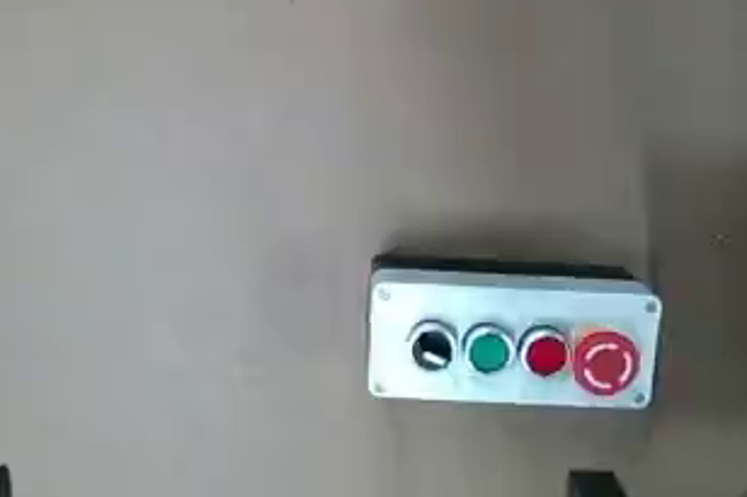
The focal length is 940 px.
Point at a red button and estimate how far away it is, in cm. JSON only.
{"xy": [609, 367], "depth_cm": 53.7}
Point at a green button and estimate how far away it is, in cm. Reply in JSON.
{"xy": [491, 350], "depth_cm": 54.6}
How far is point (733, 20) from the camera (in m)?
0.593
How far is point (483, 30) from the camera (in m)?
0.593
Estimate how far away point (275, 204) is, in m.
0.609
